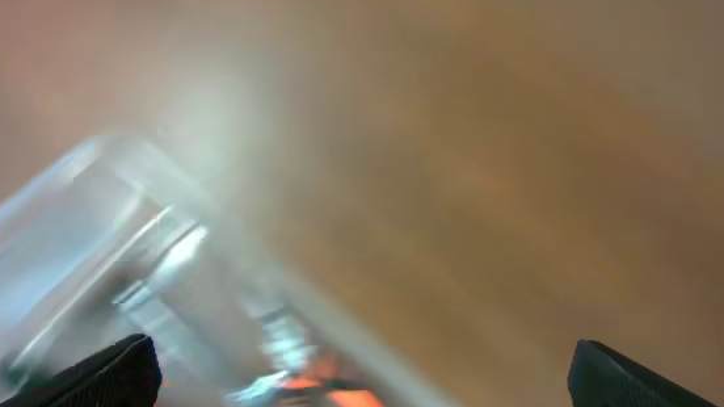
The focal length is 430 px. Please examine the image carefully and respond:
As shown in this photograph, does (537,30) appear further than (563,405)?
Yes

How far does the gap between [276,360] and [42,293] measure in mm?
182

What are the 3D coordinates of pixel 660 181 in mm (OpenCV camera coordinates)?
(268, -19, 378)

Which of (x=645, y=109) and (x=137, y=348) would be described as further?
(x=645, y=109)

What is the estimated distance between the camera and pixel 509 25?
427 millimetres

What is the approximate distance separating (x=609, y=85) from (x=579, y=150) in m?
0.081

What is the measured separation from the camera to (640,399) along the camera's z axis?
0.234 feet

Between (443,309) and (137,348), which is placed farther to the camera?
(443,309)

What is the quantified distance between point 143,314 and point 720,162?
51.2 cm

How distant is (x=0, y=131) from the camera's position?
1.169ft

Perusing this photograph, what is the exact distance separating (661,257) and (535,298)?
11.9cm

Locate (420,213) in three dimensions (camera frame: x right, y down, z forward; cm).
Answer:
(4.9, 0.8, 35.4)

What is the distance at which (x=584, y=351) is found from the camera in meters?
0.089

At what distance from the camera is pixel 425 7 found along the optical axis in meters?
0.430

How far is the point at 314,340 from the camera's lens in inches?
12.43

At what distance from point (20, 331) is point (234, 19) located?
0.316 m

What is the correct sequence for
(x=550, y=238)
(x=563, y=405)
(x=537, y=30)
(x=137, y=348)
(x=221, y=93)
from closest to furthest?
1. (x=137, y=348)
2. (x=563, y=405)
3. (x=550, y=238)
4. (x=221, y=93)
5. (x=537, y=30)

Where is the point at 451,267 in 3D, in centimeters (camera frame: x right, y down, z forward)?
(7.2, 5.1, 34.0)

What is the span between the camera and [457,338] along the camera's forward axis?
1.056 ft

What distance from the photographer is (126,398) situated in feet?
0.273

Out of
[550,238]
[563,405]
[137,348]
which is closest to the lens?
[137,348]

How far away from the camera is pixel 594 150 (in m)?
0.385

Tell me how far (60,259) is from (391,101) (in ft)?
0.980
